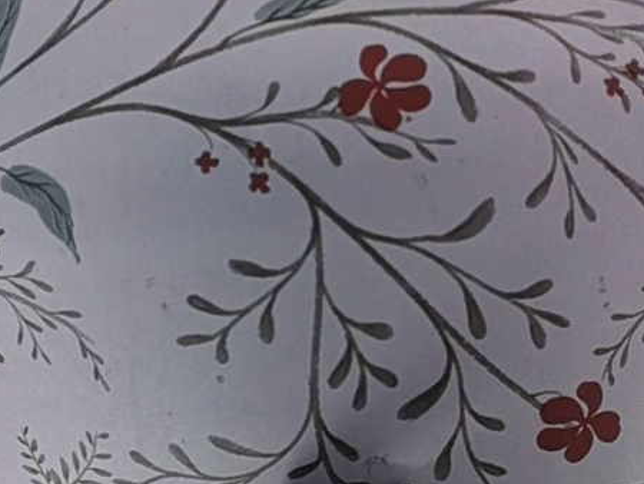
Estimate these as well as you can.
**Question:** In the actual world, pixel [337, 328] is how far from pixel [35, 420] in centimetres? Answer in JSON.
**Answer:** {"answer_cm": 7.8}

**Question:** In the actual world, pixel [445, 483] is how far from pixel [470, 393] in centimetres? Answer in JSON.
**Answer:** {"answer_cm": 2.1}

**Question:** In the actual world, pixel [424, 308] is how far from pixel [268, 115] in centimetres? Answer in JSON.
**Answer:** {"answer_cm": 4.4}

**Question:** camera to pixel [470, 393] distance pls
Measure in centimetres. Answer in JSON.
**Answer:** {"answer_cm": 8.6}

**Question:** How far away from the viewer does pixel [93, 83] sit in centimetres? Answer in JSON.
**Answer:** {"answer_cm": 8.8}

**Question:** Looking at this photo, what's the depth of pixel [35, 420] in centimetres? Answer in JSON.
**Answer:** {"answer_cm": 9.9}

